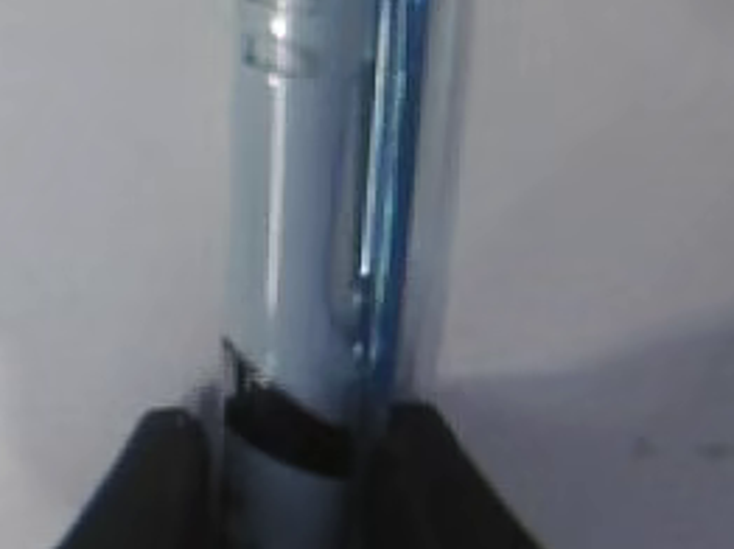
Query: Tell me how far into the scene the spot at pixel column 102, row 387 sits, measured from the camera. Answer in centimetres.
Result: 12.3 centimetres
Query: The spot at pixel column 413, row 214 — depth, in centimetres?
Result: 11.7 centimetres
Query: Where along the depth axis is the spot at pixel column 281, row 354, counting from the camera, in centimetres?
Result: 11.1 centimetres
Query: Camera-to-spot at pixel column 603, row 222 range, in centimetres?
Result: 11.6 centimetres
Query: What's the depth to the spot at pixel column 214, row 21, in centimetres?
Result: 11.4 centimetres
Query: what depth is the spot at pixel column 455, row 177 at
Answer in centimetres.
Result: 11.6 centimetres
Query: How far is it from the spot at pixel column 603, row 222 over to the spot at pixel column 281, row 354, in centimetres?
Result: 2.9 centimetres
